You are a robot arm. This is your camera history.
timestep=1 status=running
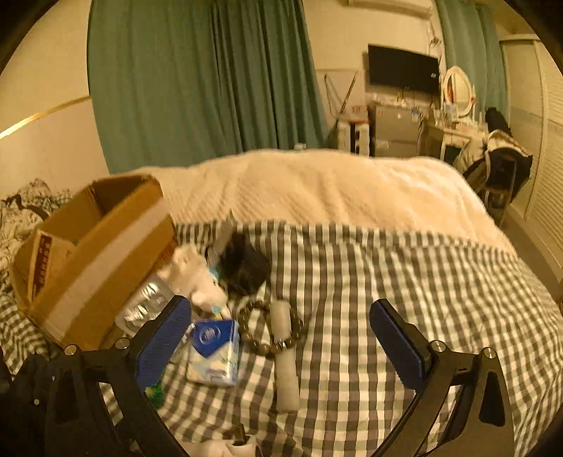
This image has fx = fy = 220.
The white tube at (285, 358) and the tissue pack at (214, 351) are 7.1 cm apart.
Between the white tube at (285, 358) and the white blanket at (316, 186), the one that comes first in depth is the white tube.
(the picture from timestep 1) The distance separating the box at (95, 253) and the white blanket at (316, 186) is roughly 34.9 cm.
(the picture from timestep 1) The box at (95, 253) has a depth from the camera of 17.9 cm.
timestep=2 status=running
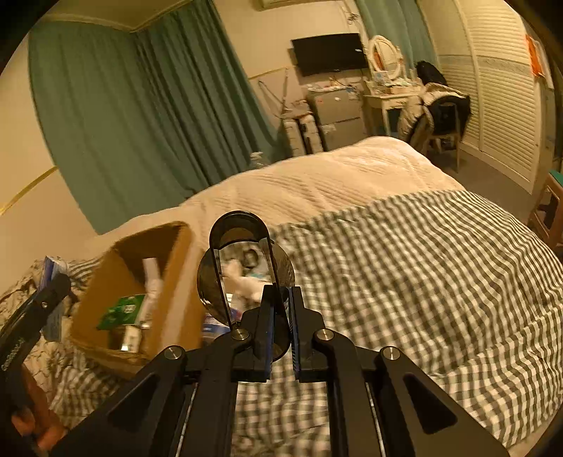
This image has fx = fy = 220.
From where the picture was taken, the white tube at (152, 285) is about 40.8 cm away.
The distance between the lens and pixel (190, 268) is 35.3 cm.
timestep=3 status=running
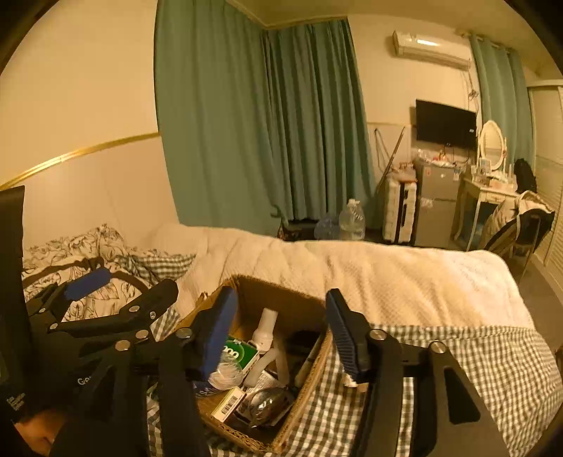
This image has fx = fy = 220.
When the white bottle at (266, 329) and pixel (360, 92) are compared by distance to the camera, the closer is the white bottle at (266, 329).
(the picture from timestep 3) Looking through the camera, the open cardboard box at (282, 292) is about 41.1 cm away.
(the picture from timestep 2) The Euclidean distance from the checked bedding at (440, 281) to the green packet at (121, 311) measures 55.8 cm.
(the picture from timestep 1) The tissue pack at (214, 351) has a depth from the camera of 19.1 cm.
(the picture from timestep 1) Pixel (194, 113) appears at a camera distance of 149.5 cm.
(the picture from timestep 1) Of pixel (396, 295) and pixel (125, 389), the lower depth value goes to pixel (125, 389).
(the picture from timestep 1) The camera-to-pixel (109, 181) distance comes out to 30.8 cm.
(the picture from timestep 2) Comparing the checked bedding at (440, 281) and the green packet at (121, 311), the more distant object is the green packet.
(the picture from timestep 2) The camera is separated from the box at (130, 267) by 44.0 cm.
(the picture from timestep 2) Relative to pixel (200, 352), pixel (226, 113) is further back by 193.1 cm.
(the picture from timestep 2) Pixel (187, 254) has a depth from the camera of 35.8 cm.
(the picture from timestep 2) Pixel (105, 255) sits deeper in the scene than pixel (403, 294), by 9.1 cm.
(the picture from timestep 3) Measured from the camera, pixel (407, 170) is 170.4 cm away.
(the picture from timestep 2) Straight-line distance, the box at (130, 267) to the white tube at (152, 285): 10.0 cm.
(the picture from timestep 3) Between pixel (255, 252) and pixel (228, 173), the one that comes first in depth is pixel (255, 252).
